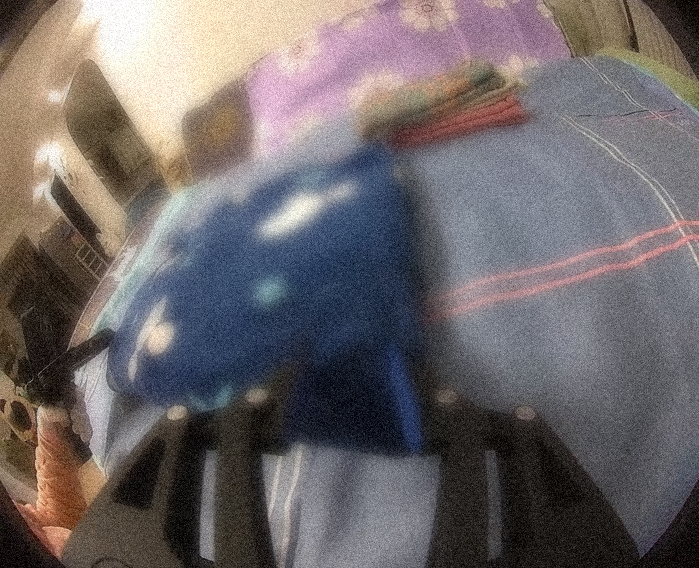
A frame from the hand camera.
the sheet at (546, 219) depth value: 155 mm
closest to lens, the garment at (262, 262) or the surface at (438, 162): The garment at (262, 262)
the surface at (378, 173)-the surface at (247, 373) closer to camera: The surface at (247, 373)
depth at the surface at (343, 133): 589 mm
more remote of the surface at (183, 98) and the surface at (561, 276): The surface at (183, 98)
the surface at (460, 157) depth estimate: 261 mm
